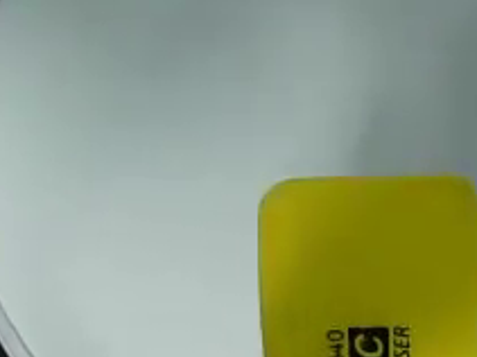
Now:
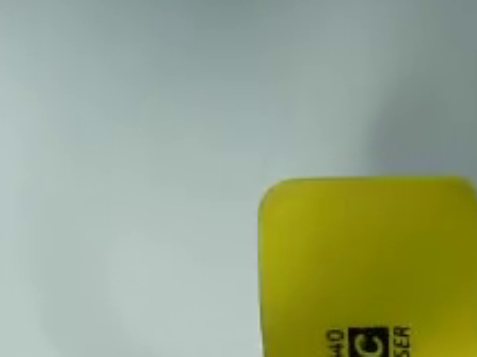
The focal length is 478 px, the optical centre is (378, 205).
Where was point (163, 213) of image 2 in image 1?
[252, 105]
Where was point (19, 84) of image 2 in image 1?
[69, 42]
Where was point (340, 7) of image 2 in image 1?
out of view
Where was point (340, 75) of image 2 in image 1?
out of view
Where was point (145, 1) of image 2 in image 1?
out of view
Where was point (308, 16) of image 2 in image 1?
out of view
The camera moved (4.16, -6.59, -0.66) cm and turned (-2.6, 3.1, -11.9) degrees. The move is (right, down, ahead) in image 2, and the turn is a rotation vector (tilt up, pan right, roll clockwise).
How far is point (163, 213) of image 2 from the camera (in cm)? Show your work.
Same point in image 1: (252, 105)
Lens distortion: too large to triangulate
Depth by eye ~ 19.6 cm
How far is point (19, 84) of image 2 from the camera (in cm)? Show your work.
Same point in image 1: (69, 42)
Lens distortion: too large to triangulate
Depth by eye ~ 20.3 cm
